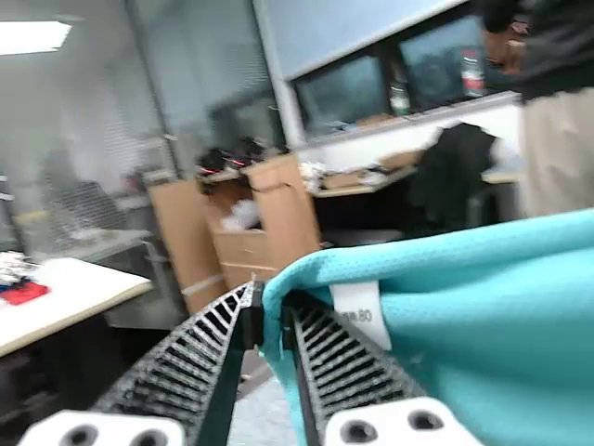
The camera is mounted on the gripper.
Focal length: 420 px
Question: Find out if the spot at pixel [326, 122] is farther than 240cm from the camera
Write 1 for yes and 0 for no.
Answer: 1

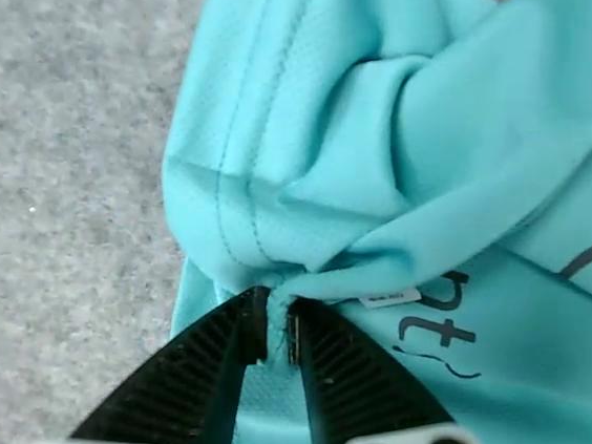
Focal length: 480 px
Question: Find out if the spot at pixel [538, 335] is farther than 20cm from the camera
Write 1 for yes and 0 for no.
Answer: 0

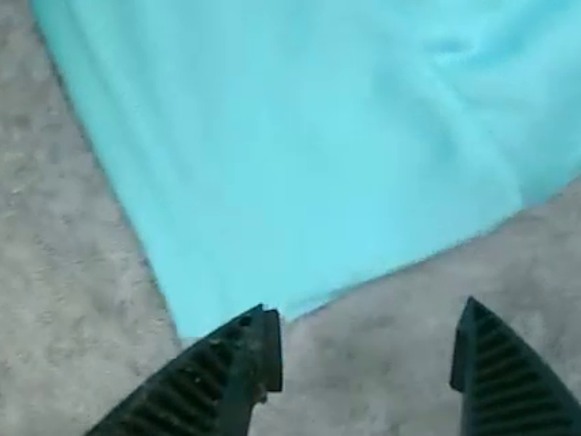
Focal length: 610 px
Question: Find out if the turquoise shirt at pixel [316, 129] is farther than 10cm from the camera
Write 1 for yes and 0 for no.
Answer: 1

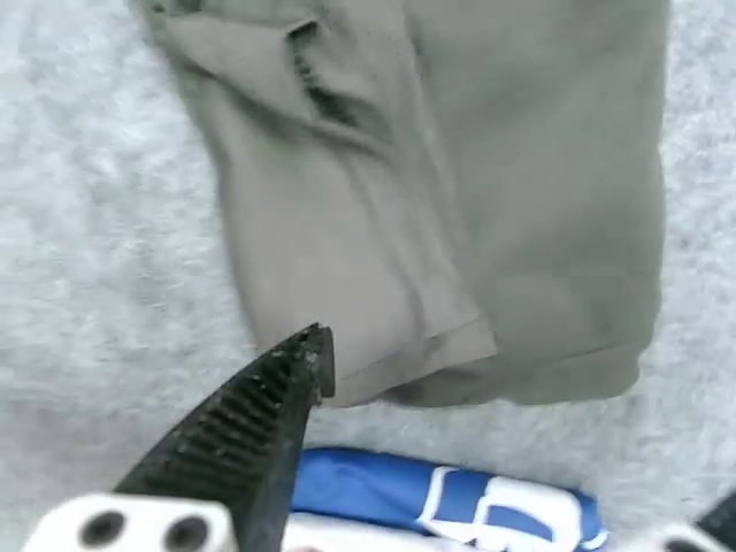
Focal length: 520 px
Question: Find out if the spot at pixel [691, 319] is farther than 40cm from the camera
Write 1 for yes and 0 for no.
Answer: 0

